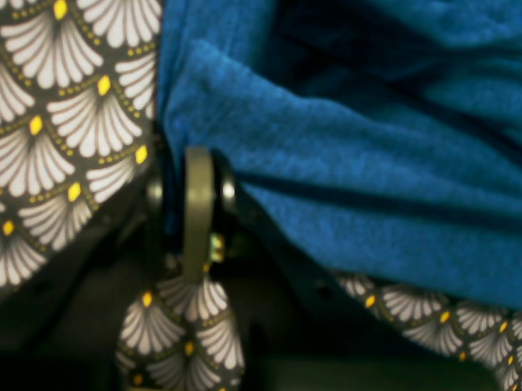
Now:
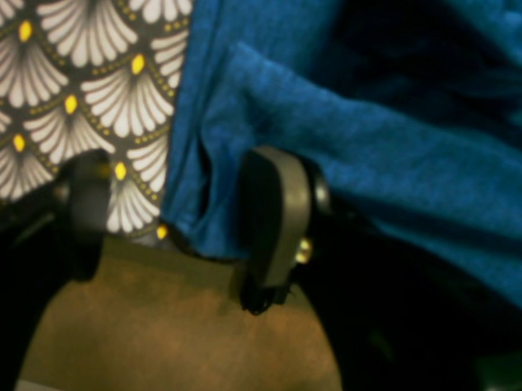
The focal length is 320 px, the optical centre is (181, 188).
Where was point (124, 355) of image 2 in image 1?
out of view
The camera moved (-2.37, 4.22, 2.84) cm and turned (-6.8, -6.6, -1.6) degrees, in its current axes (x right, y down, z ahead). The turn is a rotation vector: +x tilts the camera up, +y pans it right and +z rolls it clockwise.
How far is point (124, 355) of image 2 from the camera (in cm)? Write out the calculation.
In image 1: out of view, so can't triangulate
Depth by eye ≈ 92.0 cm
